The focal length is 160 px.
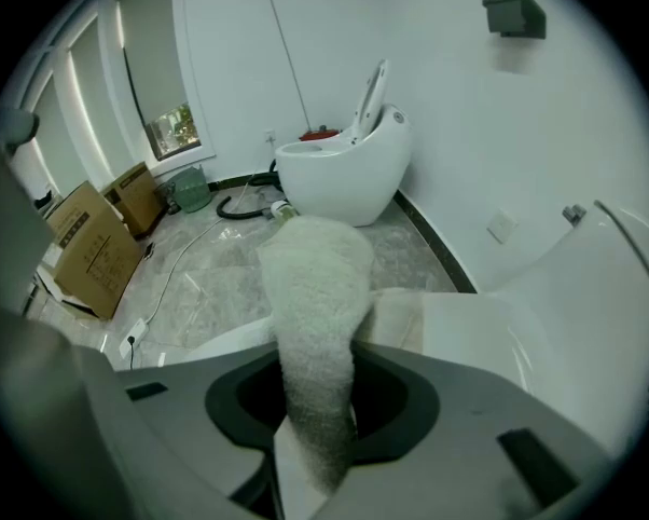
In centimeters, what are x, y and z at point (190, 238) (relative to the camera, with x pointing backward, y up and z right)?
(-91.2, 13.8, -91.2)

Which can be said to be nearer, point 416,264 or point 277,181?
point 416,264

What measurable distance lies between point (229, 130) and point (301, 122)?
62.6 centimetres

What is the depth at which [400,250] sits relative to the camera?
81.3cm

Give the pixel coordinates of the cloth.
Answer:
(316,302)

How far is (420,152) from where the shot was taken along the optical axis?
0.747 meters

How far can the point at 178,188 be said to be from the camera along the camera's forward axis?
3.100 ft

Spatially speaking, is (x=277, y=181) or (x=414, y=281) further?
(x=277, y=181)

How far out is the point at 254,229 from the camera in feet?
3.100

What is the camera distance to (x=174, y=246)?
34.23 inches

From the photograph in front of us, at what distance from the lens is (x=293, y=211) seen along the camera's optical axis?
0.898 metres

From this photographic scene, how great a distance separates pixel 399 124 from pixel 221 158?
1471 millimetres

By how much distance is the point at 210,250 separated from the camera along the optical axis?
830 millimetres

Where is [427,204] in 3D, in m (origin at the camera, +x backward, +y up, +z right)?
(-0.810, 0.312, 0.585)

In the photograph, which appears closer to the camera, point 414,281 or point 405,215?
point 414,281

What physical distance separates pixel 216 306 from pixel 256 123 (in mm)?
1405

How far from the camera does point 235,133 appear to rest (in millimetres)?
1063

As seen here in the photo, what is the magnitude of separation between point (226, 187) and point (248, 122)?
645mm
